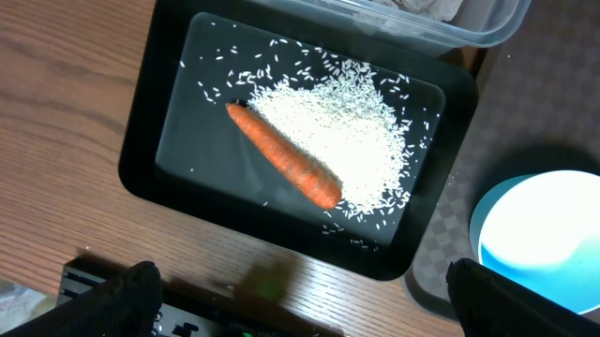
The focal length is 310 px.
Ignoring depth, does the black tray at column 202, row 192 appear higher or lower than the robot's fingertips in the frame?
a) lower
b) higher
b) higher
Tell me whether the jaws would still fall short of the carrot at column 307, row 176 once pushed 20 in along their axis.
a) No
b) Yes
a) No
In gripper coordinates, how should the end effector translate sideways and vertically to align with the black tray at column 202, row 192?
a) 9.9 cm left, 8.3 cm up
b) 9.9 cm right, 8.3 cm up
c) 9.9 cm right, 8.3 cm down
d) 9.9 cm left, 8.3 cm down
d) 9.9 cm left, 8.3 cm down
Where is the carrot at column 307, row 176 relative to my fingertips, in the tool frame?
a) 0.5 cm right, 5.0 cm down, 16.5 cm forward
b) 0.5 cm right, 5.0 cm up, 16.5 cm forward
a) 0.5 cm right, 5.0 cm down, 16.5 cm forward
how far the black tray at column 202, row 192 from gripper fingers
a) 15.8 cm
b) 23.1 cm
b) 23.1 cm
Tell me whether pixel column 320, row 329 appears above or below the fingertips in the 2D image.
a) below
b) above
a) below
